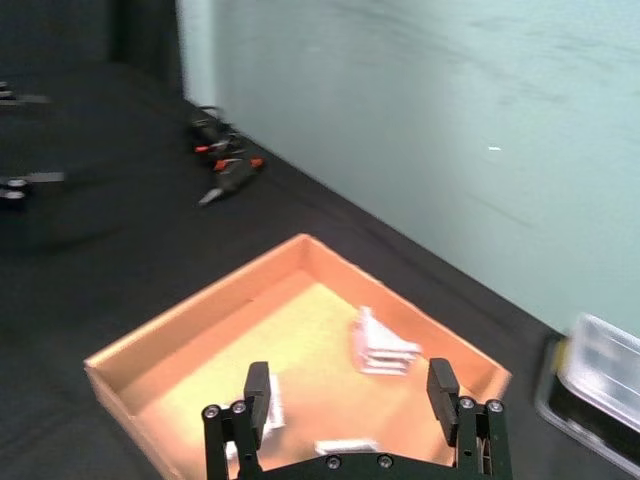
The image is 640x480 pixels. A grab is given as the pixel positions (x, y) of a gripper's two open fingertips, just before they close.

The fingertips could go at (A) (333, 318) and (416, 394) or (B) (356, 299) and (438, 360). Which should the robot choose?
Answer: A

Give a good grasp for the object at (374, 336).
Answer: [[334, 325], [418, 386]]

